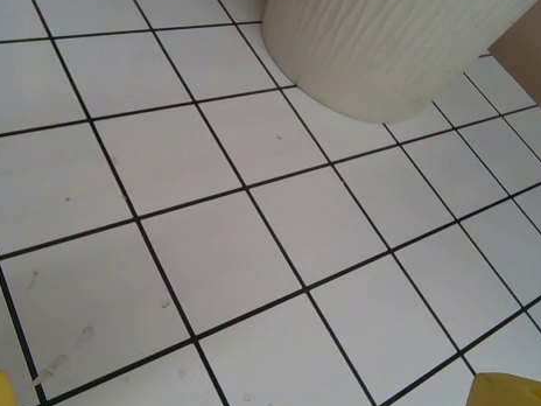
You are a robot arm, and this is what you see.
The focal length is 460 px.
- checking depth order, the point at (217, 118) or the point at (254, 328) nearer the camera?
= point at (254, 328)
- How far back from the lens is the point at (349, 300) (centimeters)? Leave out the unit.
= 37.1
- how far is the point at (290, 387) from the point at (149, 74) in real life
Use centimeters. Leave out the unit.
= 30.0
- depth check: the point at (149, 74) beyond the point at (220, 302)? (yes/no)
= Yes
